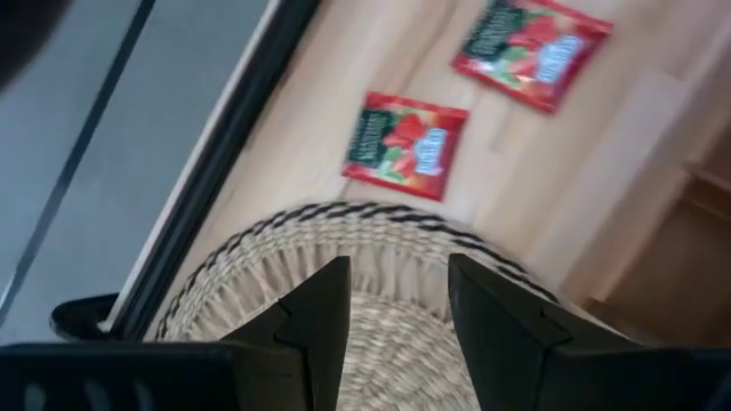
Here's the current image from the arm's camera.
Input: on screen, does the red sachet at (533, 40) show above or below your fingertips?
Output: above
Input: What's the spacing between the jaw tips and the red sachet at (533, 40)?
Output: 20.2 cm
